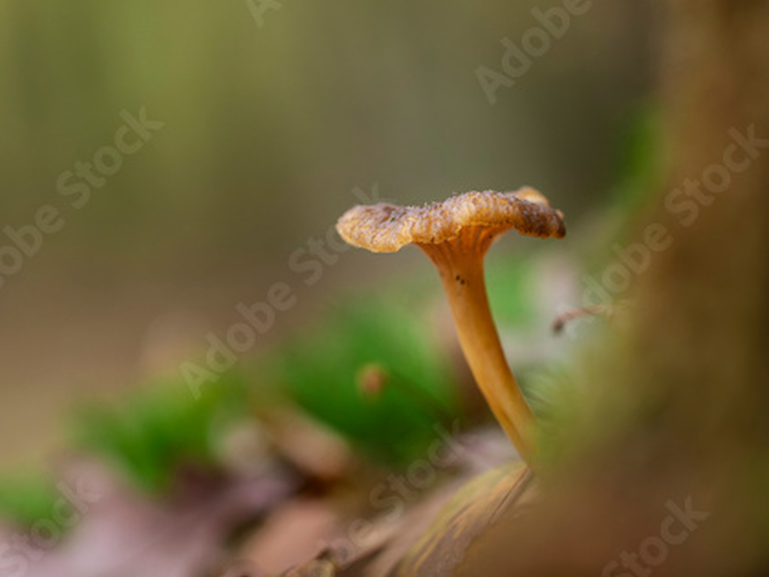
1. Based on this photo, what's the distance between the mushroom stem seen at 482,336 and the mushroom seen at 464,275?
1.0 centimetres.
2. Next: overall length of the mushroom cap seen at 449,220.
3.4 centimetres.
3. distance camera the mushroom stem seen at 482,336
19.7 centimetres.
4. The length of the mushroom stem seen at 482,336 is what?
3.7 centimetres.
